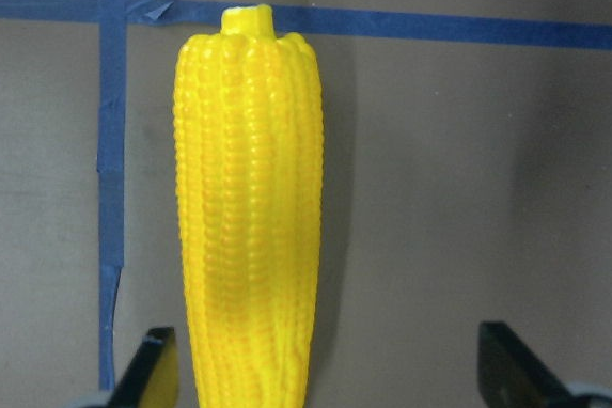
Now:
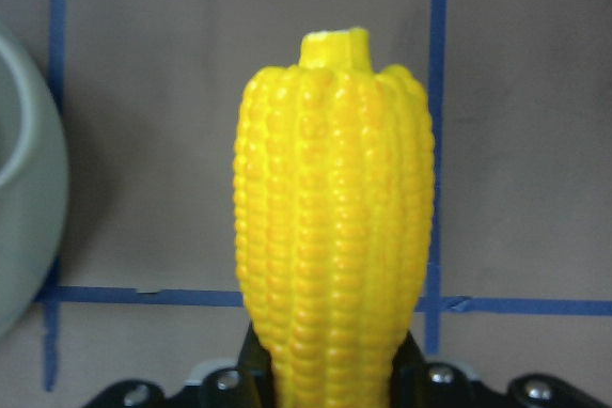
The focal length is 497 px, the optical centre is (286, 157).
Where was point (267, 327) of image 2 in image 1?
moved
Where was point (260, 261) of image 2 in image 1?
moved
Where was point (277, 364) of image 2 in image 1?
moved
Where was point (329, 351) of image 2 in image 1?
moved
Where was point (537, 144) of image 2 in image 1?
out of view
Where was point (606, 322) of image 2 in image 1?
[412, 51]
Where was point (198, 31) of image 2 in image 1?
out of view
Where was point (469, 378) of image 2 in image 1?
on the gripper
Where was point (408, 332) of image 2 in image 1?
on the gripper
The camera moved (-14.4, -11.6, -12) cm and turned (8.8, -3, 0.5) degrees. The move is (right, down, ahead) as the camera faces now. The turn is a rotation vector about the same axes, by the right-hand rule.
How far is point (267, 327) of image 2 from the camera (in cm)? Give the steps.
In image 1: it moved, so can't triangulate
Estimated depth ≈ 12.6 cm
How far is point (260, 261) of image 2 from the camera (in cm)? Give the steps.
In image 1: it moved, so can't triangulate
Estimated depth ≈ 12.5 cm
